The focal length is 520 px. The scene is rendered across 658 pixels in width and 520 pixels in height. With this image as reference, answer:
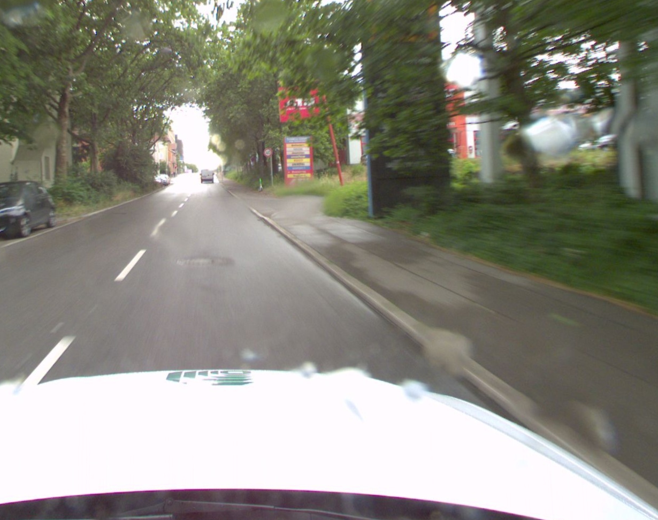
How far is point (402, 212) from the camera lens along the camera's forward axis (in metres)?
14.8

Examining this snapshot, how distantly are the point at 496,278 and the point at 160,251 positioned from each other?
603 centimetres

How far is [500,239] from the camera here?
9336mm

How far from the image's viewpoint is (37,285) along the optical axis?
6.82 meters

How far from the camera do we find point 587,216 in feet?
24.1

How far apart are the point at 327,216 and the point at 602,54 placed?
11870mm

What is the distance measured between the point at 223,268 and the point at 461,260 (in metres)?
3.64

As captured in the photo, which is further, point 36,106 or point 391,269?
point 36,106

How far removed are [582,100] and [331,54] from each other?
12.7 metres

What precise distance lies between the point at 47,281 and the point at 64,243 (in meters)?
4.26

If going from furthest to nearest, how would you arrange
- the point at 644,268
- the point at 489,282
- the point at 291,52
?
the point at 291,52, the point at 489,282, the point at 644,268

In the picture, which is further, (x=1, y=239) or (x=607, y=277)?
(x=1, y=239)

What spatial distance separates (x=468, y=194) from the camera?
12.8 m

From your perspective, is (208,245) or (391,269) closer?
(391,269)

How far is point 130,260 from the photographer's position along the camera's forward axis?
891 centimetres

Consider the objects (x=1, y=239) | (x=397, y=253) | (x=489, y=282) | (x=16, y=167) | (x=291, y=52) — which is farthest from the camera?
(x=16, y=167)

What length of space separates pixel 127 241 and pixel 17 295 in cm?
535

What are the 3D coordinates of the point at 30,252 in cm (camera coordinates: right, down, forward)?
(-617, -5, 982)

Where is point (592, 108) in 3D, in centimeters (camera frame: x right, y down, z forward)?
(923, -559, 2108)

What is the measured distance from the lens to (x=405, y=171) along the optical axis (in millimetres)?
14343

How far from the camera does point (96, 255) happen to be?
9422mm

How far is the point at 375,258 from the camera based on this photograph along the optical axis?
8.89 m

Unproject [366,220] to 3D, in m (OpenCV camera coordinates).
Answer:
(0.92, -1.13, 15.20)
